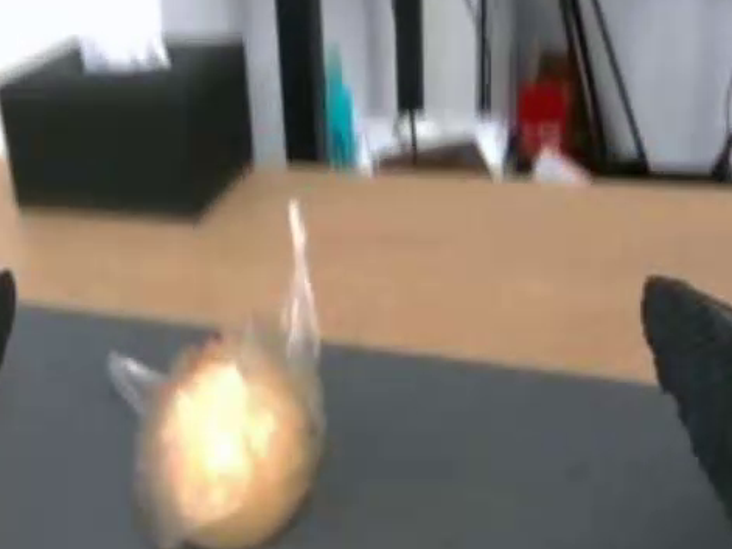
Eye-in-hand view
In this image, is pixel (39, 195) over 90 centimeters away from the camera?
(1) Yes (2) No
2
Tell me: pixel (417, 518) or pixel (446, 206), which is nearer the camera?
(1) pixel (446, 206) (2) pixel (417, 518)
2
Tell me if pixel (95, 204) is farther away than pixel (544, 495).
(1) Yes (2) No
1
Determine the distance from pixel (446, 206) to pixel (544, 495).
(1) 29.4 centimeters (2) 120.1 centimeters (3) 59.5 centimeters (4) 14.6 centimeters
1
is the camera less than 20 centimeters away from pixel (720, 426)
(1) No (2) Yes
2
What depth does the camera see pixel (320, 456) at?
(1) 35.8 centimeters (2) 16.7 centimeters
1
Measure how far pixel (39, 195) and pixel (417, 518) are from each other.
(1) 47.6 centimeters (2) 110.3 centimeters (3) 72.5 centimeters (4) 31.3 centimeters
1
